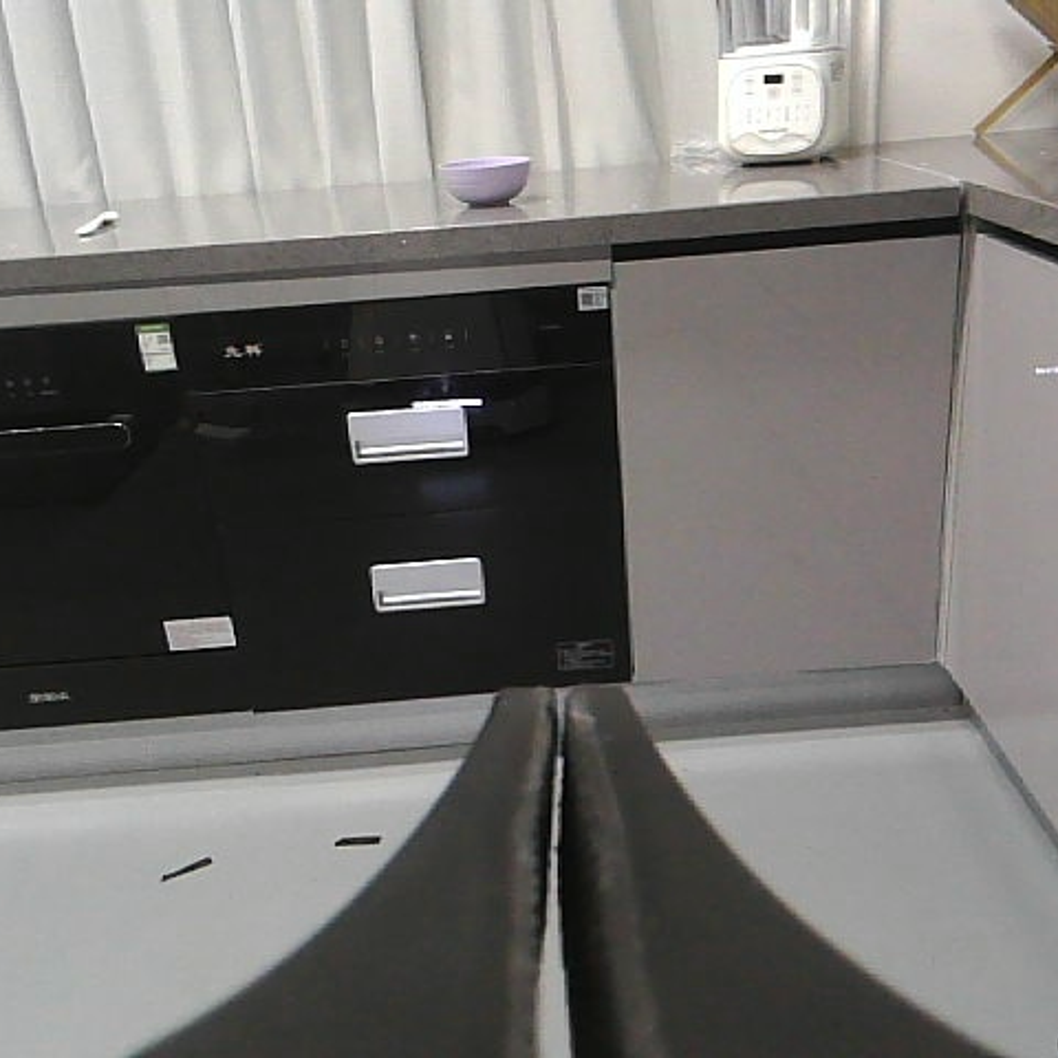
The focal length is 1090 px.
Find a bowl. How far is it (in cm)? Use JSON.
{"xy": [483, 181], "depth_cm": 149.7}
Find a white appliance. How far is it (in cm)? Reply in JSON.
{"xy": [781, 67], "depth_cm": 166.0}
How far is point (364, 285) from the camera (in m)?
1.425
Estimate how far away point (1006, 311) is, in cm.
130.5
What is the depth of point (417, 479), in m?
1.536
